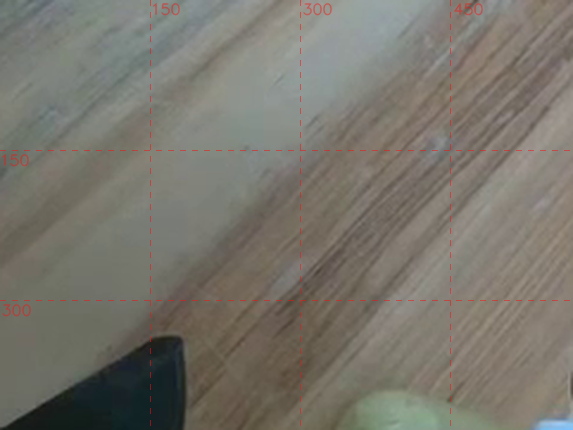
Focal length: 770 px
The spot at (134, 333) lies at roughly 0.122m from the camera.
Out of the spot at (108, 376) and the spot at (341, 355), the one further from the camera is the spot at (341, 355).
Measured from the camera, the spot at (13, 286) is 0.117m away.
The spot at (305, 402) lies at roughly 0.129m from the camera.
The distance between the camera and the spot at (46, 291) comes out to 0.118m.
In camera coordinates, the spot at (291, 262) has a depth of 0.131m.
